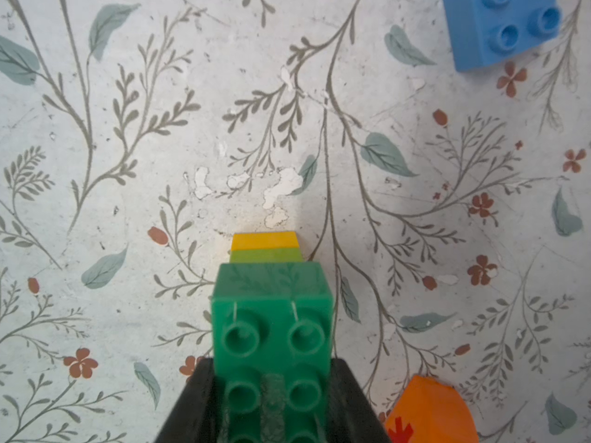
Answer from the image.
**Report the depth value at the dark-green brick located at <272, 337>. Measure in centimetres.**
8.2 centimeters

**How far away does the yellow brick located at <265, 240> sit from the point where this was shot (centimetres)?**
15.4 centimeters

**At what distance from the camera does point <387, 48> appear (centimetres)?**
14.1 centimeters

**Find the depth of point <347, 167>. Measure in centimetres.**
15.6 centimeters

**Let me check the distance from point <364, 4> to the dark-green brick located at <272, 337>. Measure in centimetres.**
13.3 centimeters

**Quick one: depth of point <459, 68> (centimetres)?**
14.7 centimeters

